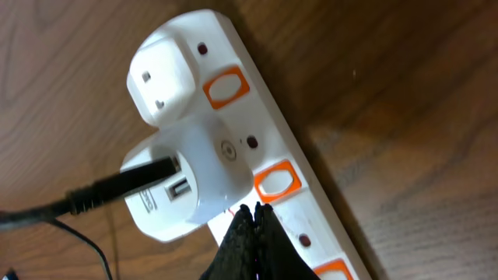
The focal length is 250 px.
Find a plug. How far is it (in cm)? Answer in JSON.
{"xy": [161, 82], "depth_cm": 14.1}
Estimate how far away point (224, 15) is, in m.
0.149
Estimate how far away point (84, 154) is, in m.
0.242
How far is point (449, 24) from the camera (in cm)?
10.4
